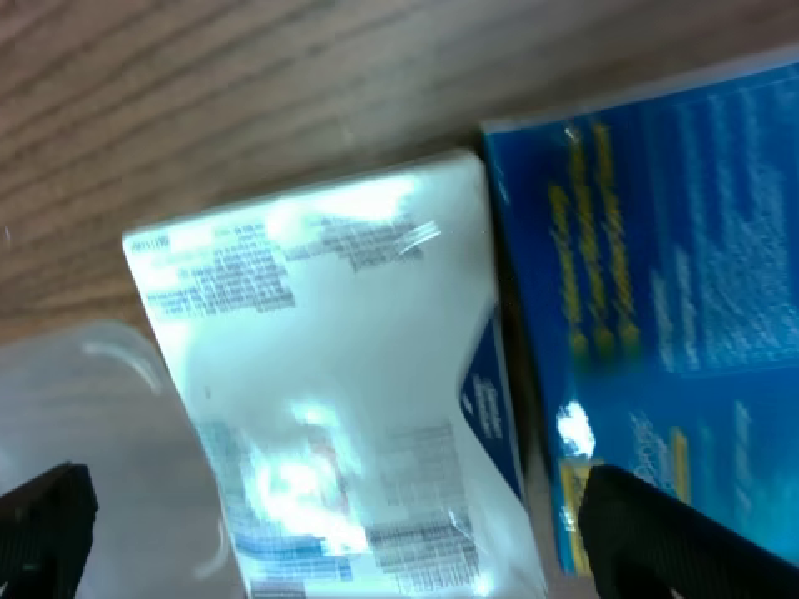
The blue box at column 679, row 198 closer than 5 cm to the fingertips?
no

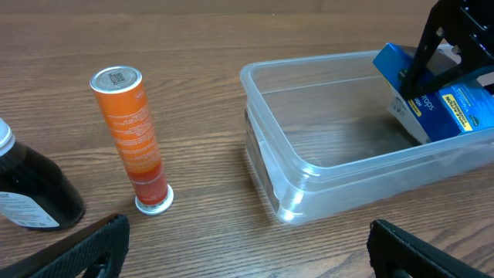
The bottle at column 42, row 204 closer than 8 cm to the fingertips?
no

